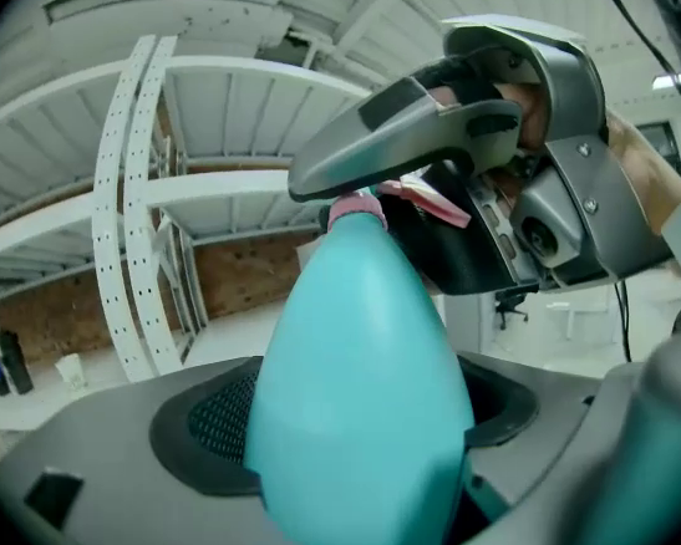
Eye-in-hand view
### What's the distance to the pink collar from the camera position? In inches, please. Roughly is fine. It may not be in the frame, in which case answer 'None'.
Estimated at 4 in.

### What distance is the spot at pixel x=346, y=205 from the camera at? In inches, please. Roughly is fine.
I'd estimate 4 in.

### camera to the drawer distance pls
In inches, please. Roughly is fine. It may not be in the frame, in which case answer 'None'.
None

